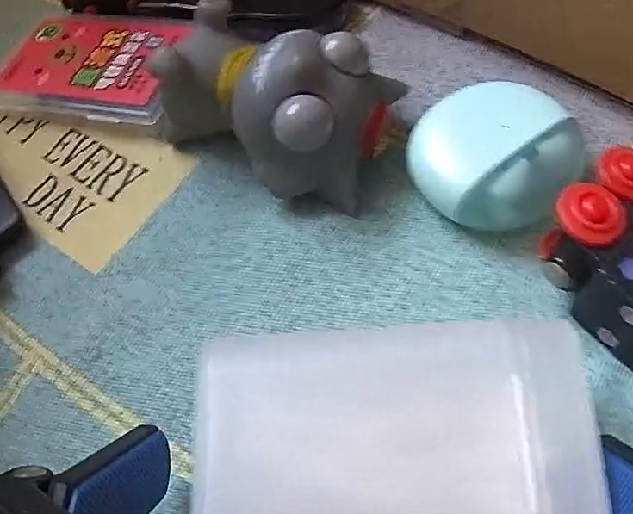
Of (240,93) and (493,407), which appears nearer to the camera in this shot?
(493,407)

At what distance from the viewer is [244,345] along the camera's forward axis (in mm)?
142

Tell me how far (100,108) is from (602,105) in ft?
0.61

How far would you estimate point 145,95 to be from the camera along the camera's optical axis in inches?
8.73

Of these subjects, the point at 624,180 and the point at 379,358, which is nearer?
the point at 379,358

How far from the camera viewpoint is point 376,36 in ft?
0.81

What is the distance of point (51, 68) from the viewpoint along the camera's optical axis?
0.24 meters

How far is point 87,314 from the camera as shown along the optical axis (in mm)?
188

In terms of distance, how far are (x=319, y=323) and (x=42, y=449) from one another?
0.09 meters

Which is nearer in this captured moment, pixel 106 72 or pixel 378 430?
pixel 378 430

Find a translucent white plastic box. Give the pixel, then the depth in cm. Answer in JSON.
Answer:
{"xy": [392, 455], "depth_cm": 12.3}

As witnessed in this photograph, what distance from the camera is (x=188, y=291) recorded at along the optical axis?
19.0cm

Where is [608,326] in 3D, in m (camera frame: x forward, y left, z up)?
(0.164, -0.081, -0.019)

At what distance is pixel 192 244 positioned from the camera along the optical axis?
0.654 ft

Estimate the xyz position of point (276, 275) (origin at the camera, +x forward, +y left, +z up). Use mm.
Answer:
(191, 12, -6)

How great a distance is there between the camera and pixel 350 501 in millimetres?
118

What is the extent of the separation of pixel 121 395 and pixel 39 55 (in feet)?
0.50

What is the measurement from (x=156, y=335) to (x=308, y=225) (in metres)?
0.06
